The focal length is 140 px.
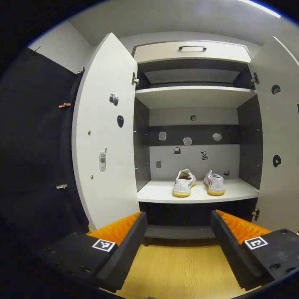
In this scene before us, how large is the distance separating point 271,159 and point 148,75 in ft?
2.190

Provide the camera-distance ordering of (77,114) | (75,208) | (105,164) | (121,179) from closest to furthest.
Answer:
(77,114) < (105,164) < (121,179) < (75,208)

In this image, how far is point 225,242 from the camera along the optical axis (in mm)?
71

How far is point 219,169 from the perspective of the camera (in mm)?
614

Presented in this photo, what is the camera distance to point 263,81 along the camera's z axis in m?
0.253

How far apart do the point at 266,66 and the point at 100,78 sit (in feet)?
1.579

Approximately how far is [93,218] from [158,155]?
0.512 metres

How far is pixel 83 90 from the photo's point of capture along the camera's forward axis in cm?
21.4

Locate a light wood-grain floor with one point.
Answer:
(181, 269)

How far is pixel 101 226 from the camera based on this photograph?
0.806 ft

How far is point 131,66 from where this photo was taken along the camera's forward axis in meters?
0.396

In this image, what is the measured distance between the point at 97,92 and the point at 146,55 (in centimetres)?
35.4

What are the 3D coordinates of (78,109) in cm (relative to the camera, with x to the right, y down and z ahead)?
(-13.7, -8.2, 21.3)

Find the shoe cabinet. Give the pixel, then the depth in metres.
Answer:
(195, 124), 0.641 metres

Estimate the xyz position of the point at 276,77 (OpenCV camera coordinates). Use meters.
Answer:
(0.328, -0.233, 0.179)

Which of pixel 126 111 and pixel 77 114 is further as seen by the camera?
pixel 126 111

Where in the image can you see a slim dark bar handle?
(192, 47)

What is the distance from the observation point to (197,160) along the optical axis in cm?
64.4

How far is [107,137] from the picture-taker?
1.029 feet

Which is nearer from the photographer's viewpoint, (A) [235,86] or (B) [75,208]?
(A) [235,86]
